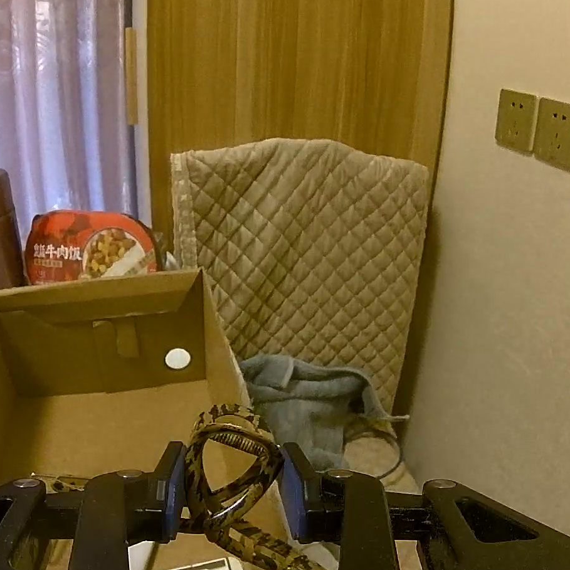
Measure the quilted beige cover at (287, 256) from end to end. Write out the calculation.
Actual size ~ 34.0 cm
Endpoints: (270, 353), (308, 140)
Apparent size = sqrt((308 - 270)**2 + (353 - 140)**2) = 216 px
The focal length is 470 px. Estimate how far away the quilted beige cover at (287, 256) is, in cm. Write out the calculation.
Depth = focal length * actual size / apparent size = 470 * 34.0 / 216 = 74.0 cm
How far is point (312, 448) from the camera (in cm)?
75.5
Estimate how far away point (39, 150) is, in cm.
128.5
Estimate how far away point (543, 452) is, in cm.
57.4
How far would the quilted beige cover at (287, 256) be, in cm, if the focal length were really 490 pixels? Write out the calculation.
Depth = focal length * actual size / apparent size = 490 * 34.0 / 216 = 77.1 cm
